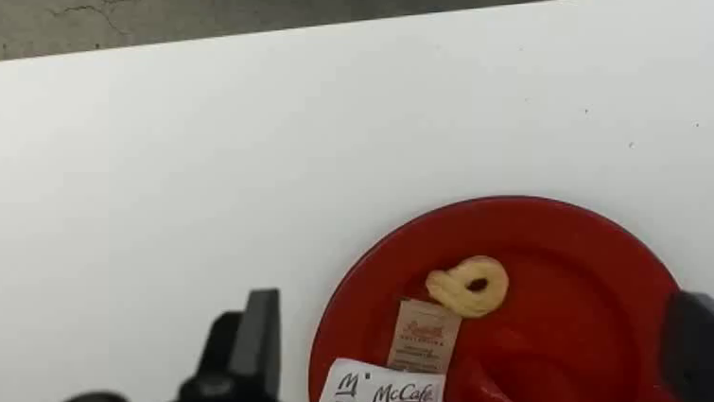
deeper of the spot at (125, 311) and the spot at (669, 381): The spot at (125, 311).
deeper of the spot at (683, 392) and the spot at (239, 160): The spot at (239, 160).
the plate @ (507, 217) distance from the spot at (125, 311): 26.6 cm.
